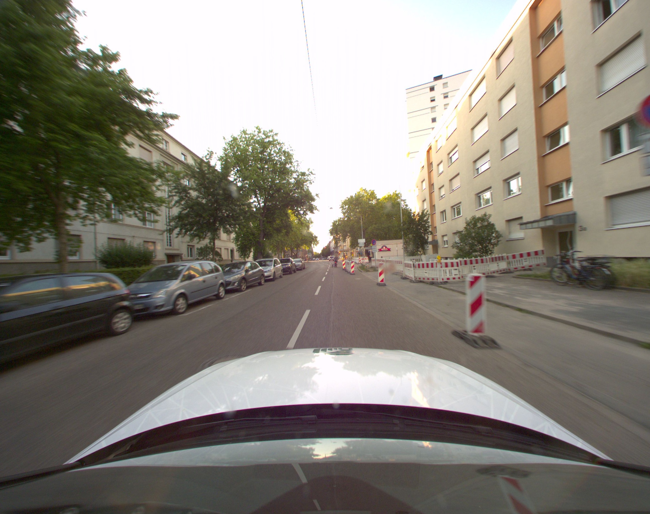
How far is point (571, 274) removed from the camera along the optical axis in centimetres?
827

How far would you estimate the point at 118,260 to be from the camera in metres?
15.6

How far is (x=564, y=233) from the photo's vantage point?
13559mm

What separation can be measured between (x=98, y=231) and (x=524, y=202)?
29730 mm

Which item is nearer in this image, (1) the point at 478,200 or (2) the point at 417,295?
(2) the point at 417,295

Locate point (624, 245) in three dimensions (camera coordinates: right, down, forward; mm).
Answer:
(11603, -389, 9581)

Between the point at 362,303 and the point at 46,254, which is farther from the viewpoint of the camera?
the point at 46,254

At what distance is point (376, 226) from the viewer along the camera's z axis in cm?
5559

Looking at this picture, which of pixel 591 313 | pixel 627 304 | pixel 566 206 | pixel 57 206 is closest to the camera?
pixel 591 313

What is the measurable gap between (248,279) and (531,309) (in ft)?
37.7

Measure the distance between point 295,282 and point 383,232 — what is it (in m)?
44.7

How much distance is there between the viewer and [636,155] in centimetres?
385

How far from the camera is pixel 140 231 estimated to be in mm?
22532

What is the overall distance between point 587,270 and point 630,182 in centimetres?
469

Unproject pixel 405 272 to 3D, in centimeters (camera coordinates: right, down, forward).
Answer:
(480, 108, 1541)

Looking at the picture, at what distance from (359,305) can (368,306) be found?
0.28m

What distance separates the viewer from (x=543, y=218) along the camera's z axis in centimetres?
1214

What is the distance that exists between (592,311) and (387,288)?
22.1 ft

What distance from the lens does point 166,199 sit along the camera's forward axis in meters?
11.9

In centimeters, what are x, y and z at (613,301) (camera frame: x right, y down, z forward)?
(696, 111, 597)

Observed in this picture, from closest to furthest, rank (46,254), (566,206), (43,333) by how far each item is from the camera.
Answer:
1. (43,333)
2. (566,206)
3. (46,254)

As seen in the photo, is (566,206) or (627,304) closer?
(627,304)

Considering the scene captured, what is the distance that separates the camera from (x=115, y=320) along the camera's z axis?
5.30 metres
